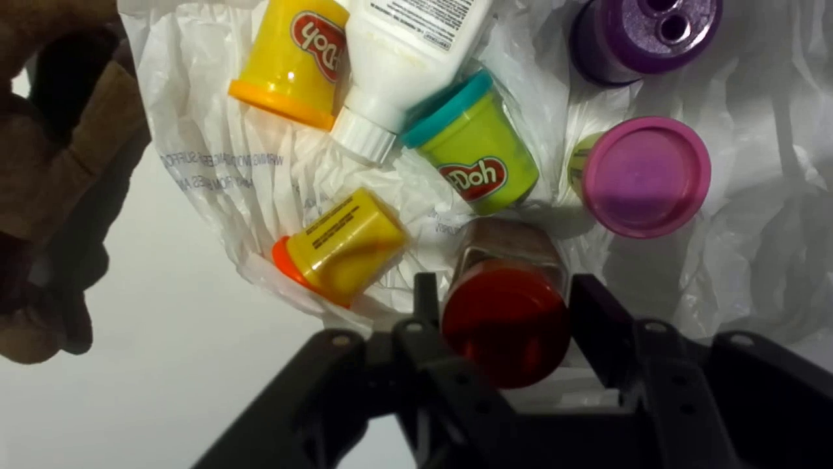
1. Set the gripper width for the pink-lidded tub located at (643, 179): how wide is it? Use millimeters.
53
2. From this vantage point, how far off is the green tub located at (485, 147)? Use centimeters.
21.5
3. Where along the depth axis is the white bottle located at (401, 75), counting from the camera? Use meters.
0.218
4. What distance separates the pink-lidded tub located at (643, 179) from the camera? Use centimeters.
20.4
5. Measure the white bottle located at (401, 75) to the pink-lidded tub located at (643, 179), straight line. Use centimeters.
11.6
